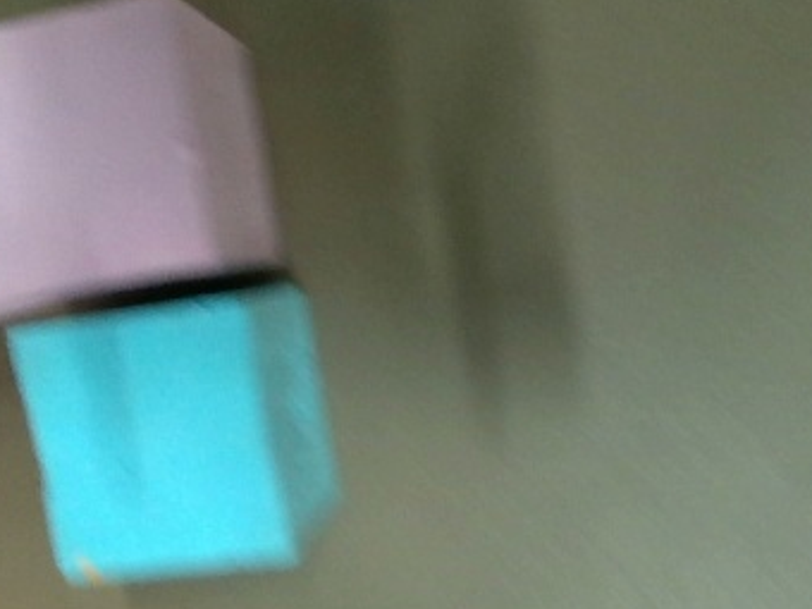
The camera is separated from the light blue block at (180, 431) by 21.1 cm.
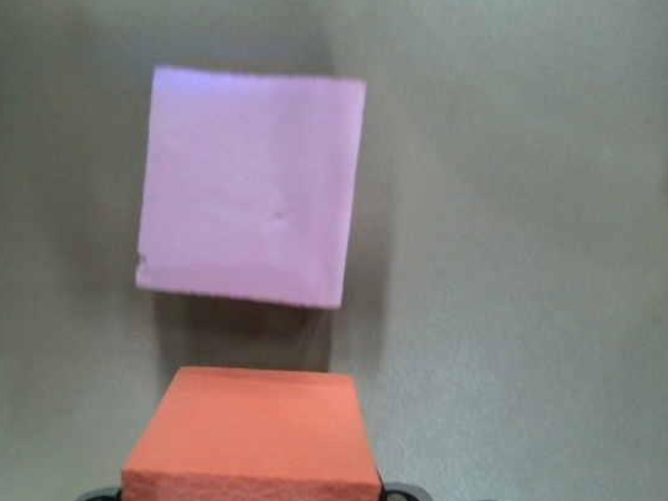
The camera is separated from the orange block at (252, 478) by 10.5 cm.
